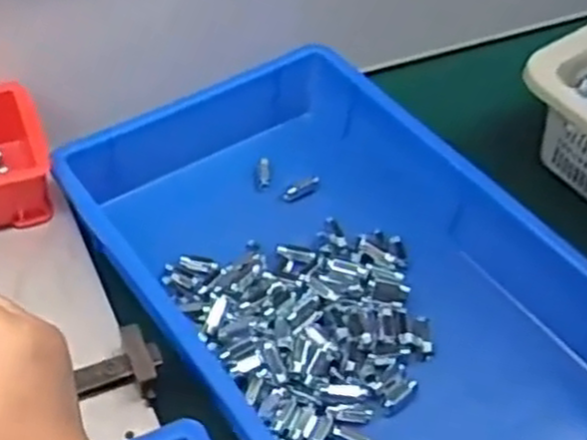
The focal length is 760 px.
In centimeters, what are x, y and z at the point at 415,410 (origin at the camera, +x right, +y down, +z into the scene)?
(7.4, 11.8, 47.6)

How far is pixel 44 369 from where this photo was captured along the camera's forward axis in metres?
0.311

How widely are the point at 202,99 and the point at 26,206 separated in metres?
0.157

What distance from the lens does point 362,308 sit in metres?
0.522

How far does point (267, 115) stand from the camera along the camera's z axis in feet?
2.062

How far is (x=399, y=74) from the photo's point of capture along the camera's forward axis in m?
0.711

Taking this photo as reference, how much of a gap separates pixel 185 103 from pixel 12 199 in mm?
150

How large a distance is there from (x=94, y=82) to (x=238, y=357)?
311mm

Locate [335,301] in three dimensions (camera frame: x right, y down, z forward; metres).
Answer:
(0.026, 0.055, 0.515)

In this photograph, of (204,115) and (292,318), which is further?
(204,115)

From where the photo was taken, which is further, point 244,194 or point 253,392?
point 244,194

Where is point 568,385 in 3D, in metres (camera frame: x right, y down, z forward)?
(0.160, 0.099, 0.470)

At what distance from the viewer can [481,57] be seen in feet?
2.346

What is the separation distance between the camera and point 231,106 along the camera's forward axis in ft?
1.977

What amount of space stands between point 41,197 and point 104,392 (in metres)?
0.158

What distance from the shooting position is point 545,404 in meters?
0.461

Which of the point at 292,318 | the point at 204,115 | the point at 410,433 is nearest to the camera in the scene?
the point at 410,433

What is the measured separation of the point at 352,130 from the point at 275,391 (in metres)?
0.245

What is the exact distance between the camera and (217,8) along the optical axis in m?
0.661

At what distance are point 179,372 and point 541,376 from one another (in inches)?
8.78

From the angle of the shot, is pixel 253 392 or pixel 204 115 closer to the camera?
pixel 253 392

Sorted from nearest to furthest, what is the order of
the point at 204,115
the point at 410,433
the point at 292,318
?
1. the point at 410,433
2. the point at 292,318
3. the point at 204,115

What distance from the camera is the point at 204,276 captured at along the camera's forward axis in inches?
20.82
